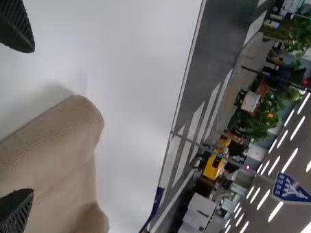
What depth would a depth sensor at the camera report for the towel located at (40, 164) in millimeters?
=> 286
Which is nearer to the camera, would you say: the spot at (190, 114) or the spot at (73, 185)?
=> spot at (73, 185)
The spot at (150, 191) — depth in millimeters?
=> 881
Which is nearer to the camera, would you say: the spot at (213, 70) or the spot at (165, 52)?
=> spot at (165, 52)
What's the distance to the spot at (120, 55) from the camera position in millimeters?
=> 388
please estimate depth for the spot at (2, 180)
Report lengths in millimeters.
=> 254
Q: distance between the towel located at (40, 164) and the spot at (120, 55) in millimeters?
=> 188
